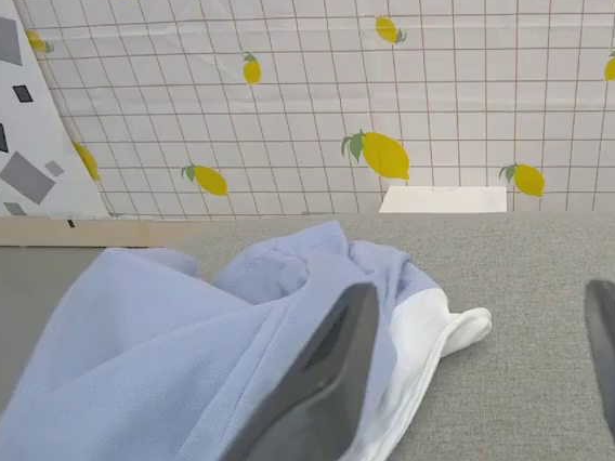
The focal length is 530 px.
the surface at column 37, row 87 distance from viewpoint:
103.1 cm
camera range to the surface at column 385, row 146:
90.1 cm
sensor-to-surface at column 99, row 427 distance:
21.4 cm
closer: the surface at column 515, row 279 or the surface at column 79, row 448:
the surface at column 79, row 448
